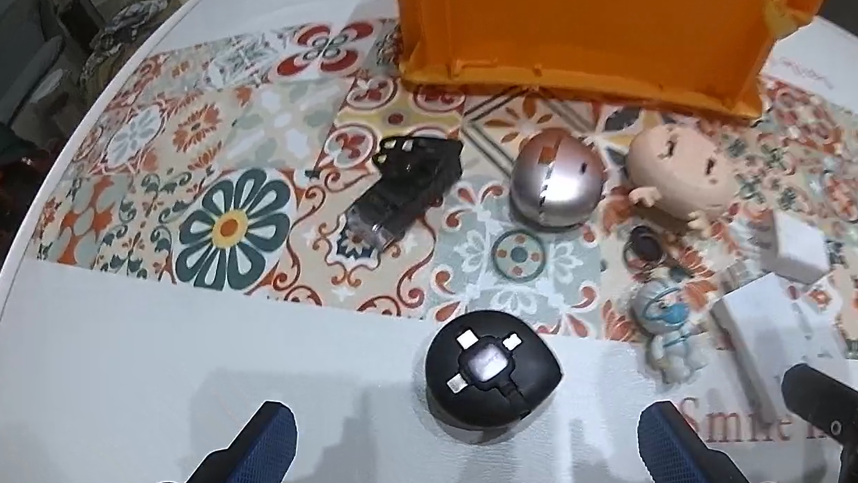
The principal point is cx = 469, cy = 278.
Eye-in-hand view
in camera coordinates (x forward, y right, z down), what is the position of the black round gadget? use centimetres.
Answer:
(17.9, 1.1, 3.7)
